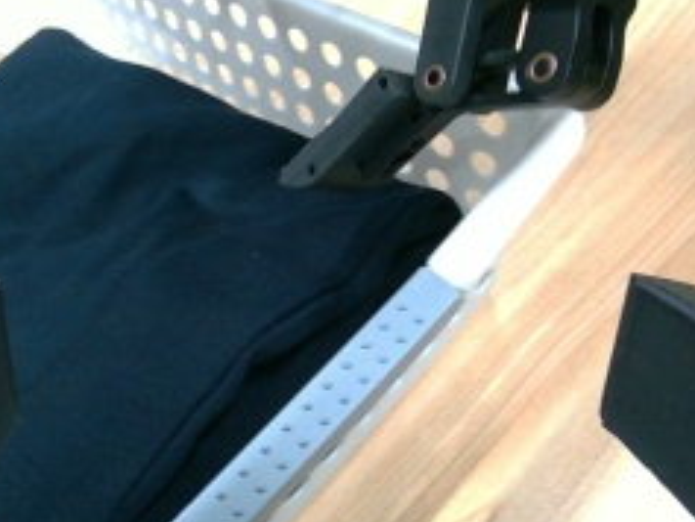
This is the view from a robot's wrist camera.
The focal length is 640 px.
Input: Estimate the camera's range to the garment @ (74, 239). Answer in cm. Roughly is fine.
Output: The garment @ (74, 239) is at a depth of 21 centimetres.
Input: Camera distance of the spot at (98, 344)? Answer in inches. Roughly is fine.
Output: The spot at (98, 344) appears at a camera distance of 6 inches.
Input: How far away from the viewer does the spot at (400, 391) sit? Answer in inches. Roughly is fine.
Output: The estimated depth of the spot at (400, 391) from the camera is 8 inches.
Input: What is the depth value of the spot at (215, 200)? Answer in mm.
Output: The camera is separated from the spot at (215, 200) by 217 millimetres.
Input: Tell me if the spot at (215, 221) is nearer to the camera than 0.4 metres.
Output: yes
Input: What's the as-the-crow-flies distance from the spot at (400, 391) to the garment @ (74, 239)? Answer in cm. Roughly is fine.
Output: From the spot at (400, 391) to the garment @ (74, 239) it is 12 centimetres.
